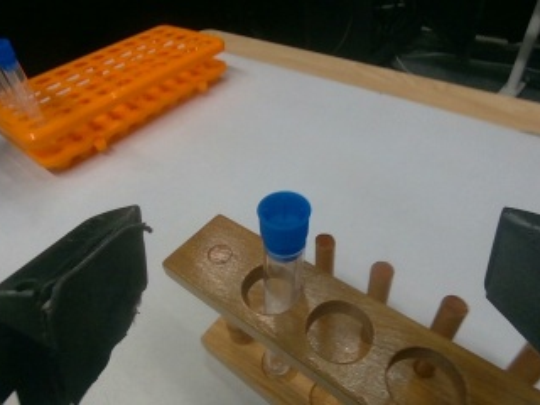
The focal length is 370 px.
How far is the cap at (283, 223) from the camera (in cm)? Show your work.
Actual size ≈ 2.0 cm
Edges: (283, 191), (283, 255)
Apparent size = 255 − 191 = 64 px
Distance = focal length × actual size ÷ apparent size = 370 × 2.0 ÷ 64 = 11.6 cm
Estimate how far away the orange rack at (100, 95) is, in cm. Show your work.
Actual size ≈ 23.6 cm
Edges: (9, 139), (222, 49)
Apparent size = √((222 − 9)² + (139 − 49)²) = 231 px
Distance = focal length × actual size ÷ apparent size = 370 × 23.6 ÷ 231 = 37.8 cm
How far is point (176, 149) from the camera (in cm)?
36.1
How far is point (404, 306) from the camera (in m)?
0.220
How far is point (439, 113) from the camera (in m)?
0.360
